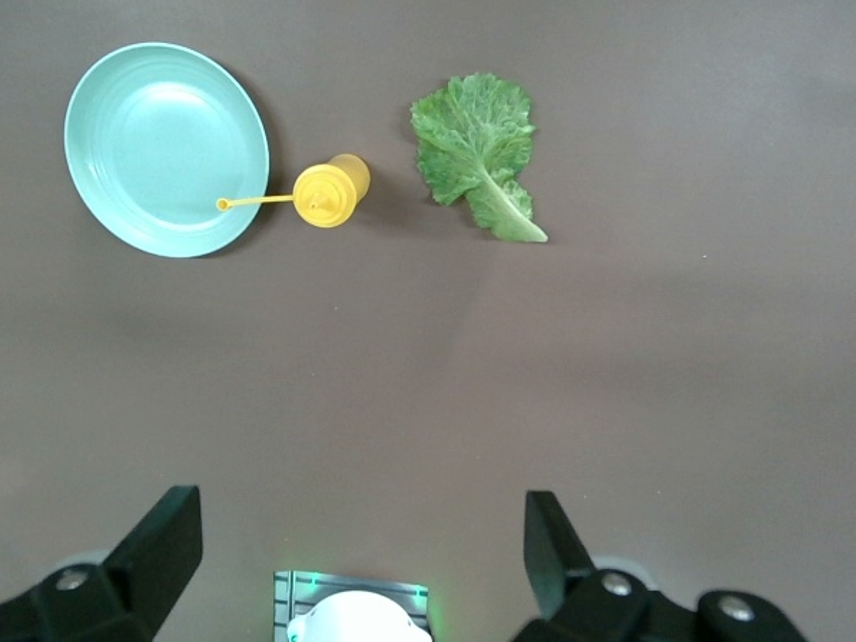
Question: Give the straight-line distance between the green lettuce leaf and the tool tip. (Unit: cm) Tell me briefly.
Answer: 42.0 centimetres away.

